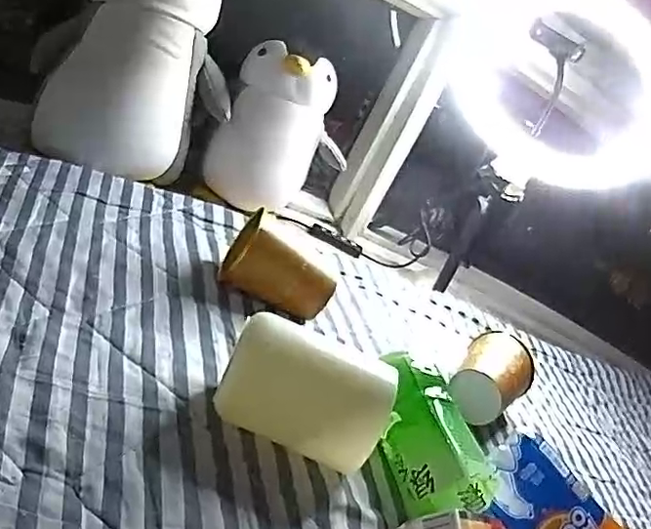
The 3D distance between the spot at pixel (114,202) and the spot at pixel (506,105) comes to 48.5 cm.
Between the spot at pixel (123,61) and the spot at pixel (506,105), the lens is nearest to the spot at pixel (123,61).
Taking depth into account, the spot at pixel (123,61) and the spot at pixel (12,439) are 42.6 cm apart.
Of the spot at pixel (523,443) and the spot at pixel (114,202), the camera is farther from the spot at pixel (114,202).
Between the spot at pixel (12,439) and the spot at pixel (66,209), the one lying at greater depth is the spot at pixel (66,209).
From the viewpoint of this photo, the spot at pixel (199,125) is 67.1 cm away.
